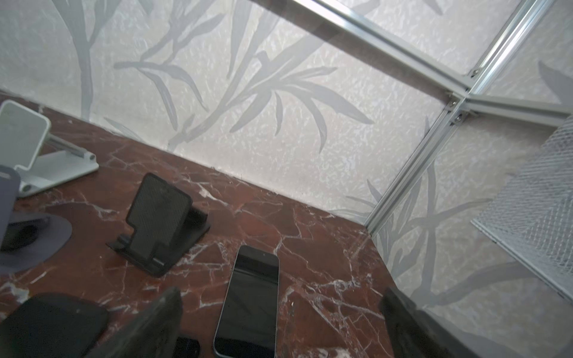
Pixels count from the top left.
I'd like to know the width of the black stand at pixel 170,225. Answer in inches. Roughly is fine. It measures about 4 in.
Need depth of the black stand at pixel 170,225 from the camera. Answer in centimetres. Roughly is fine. It's roughly 24 cm from the lens.
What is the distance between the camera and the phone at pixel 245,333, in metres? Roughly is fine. 0.23 m or so.
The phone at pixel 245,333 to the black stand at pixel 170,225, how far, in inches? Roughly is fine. The distance is about 6 in.
